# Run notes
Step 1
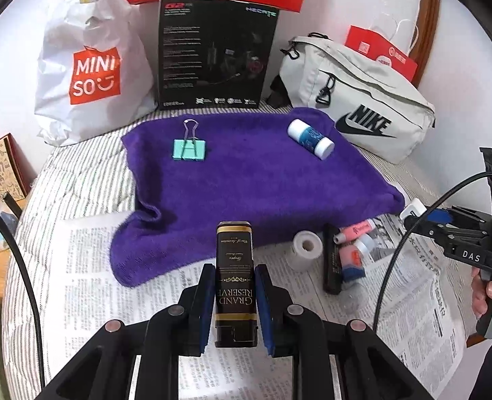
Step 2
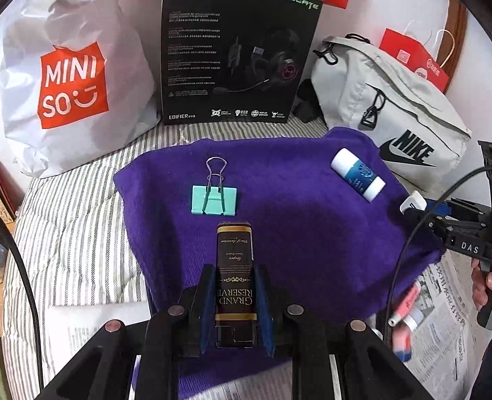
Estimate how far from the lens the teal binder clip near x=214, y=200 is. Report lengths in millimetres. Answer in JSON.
{"estimate_mm": 193}

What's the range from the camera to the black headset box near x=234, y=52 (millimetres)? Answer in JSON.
{"estimate_mm": 230}

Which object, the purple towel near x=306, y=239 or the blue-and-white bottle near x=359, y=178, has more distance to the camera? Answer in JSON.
{"estimate": "blue-and-white bottle"}

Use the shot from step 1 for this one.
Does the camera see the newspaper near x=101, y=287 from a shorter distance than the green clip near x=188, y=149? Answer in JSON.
{"estimate": true}

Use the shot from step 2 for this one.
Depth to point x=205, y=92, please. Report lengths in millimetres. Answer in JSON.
{"estimate_mm": 268}

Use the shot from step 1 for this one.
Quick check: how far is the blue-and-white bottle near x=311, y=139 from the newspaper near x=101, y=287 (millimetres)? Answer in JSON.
{"estimate_mm": 340}

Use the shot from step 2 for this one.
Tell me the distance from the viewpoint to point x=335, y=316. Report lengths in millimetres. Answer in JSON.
{"estimate_mm": 151}

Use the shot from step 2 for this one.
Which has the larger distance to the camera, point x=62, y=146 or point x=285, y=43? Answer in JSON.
{"estimate": "point x=285, y=43"}

